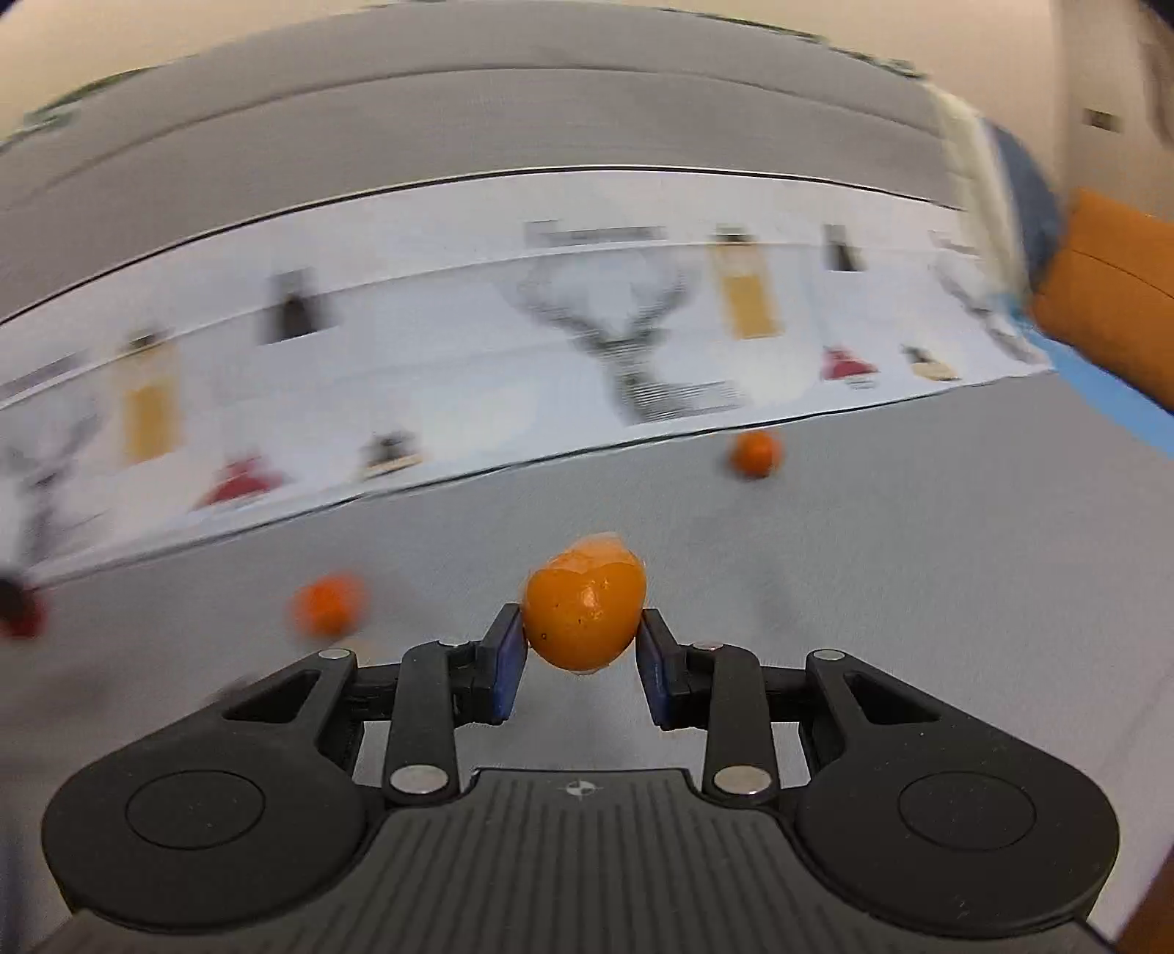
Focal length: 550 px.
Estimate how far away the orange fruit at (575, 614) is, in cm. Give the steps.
Real size ≈ 3.3 cm
Opposite edges: (535, 650), (638, 558)
Size in the image = √((638 − 535)² + (650 − 558)²) = 138 px
Distance = focal length × real size / size in the image = 550 × 3.3 / 138 = 13.2 cm
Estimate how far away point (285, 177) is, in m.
0.379
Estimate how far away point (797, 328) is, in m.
0.542
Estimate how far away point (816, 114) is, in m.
0.528
